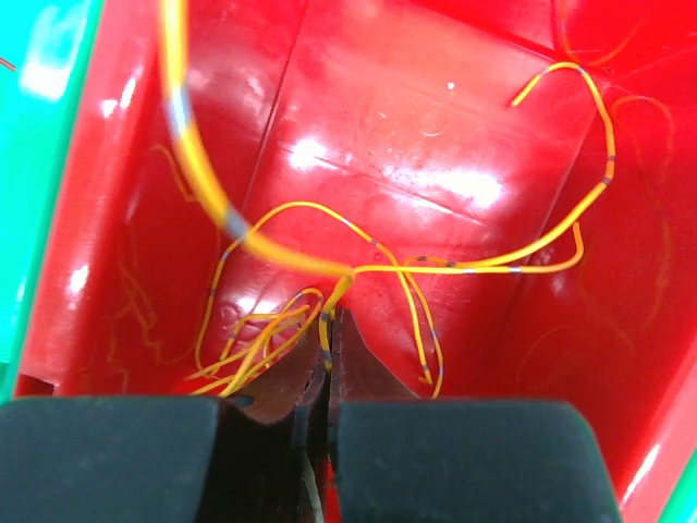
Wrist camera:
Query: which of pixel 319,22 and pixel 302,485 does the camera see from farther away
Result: pixel 319,22
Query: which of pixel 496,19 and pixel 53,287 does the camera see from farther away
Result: pixel 496,19
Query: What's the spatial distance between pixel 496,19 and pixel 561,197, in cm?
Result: 6.0
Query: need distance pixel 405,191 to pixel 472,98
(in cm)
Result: 3.6
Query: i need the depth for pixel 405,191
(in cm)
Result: 14.5
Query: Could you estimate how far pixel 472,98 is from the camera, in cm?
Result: 13.8
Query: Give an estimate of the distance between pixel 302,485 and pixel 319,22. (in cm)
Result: 14.1
